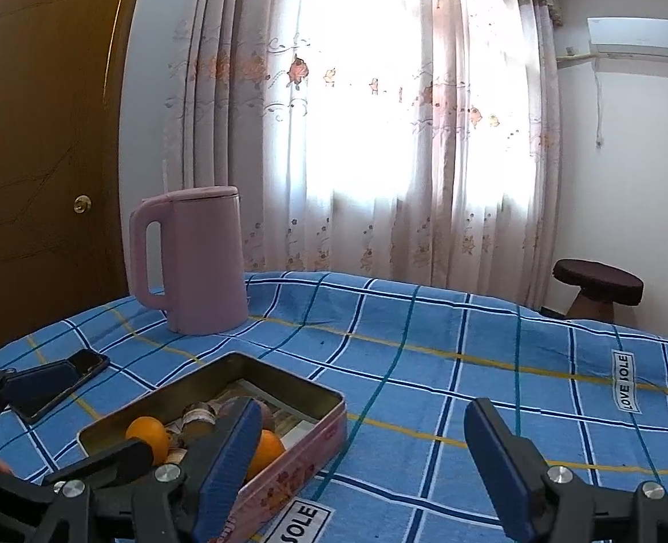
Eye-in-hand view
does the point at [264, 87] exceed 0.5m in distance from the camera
yes
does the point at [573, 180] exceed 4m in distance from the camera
no
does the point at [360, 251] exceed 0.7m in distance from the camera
yes
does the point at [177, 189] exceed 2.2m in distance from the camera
no
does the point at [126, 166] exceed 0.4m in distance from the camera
yes
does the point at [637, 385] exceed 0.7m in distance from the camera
no
